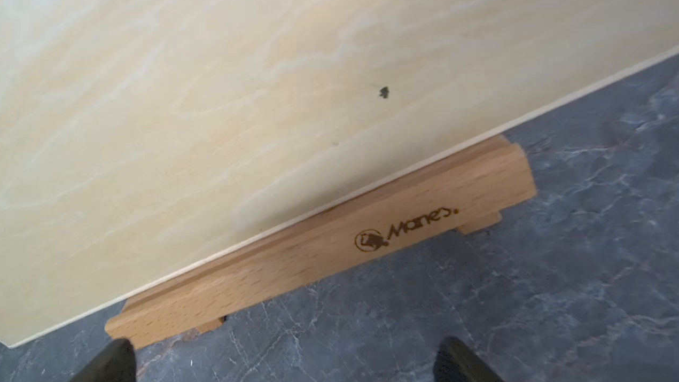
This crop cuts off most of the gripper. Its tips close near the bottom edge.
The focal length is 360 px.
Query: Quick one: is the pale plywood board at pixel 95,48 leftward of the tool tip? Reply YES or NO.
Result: YES.
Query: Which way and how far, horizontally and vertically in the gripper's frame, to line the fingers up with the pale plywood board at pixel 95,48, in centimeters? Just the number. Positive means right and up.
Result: -7.1, 6.5
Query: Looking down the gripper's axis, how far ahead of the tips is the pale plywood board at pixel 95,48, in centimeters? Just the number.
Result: 7.1
